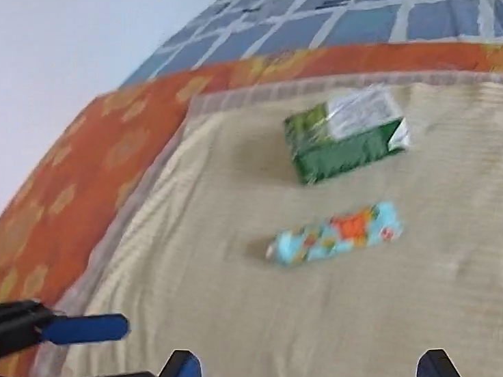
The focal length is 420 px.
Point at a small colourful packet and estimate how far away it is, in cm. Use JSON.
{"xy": [376, 224], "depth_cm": 33.7}
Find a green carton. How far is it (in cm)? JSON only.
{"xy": [353, 128], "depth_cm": 36.1}
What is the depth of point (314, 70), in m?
0.555
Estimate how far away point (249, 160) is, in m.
0.451
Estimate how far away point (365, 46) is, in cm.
55.6
